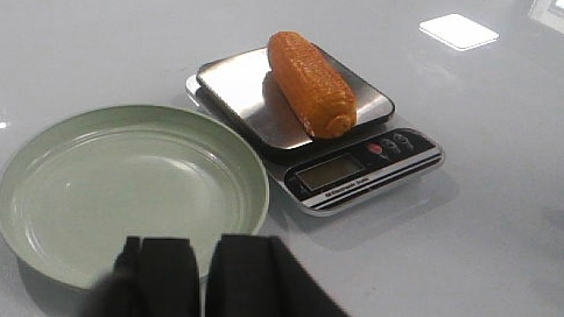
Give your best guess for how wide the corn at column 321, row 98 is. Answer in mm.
45 millimetres
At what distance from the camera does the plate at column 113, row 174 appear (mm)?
458 millimetres
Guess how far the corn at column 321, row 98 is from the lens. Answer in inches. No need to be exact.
17 inches
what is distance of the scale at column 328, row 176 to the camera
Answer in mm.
441 millimetres
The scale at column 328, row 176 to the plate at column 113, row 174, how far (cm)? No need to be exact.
17 centimetres
